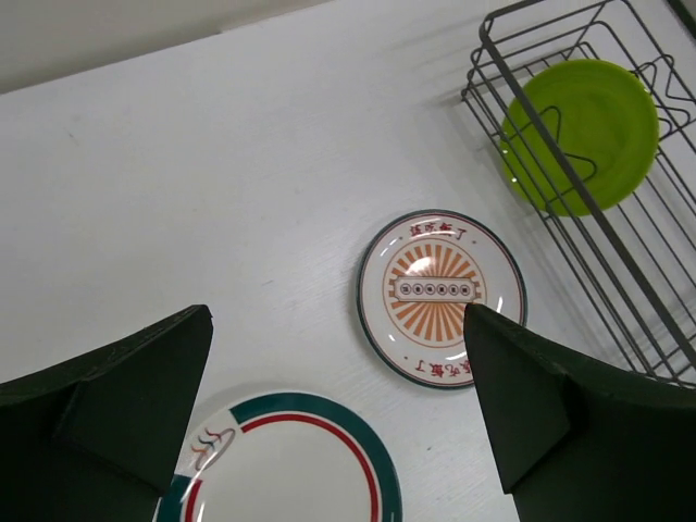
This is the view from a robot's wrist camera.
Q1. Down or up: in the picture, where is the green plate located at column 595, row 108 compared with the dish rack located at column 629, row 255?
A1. up

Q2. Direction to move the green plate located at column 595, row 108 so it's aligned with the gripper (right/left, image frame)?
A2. left

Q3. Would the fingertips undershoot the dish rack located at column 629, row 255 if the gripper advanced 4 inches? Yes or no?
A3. Yes.

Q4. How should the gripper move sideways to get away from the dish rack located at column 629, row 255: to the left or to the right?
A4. left

